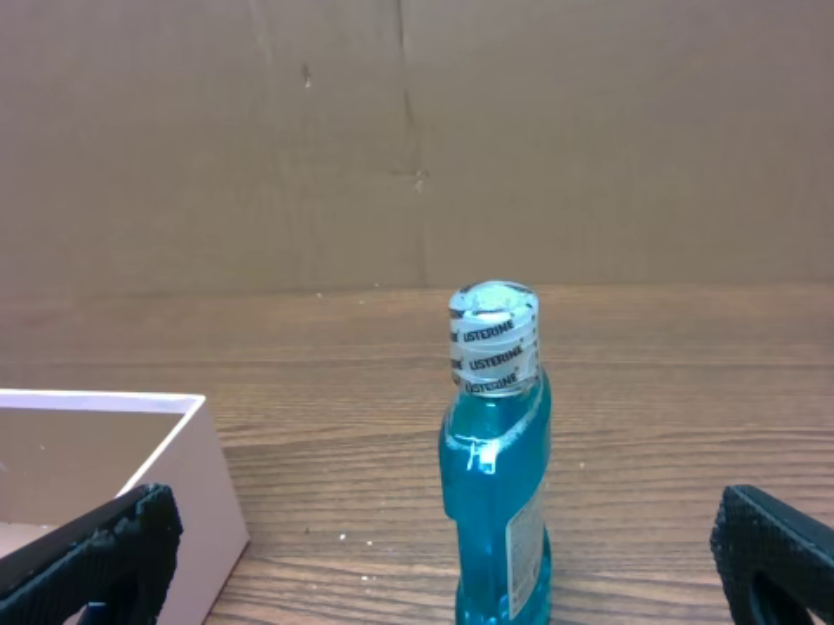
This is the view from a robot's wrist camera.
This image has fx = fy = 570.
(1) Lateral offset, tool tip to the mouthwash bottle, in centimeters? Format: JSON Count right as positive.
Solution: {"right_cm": 1.9}
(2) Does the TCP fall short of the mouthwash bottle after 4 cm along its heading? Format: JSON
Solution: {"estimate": true}
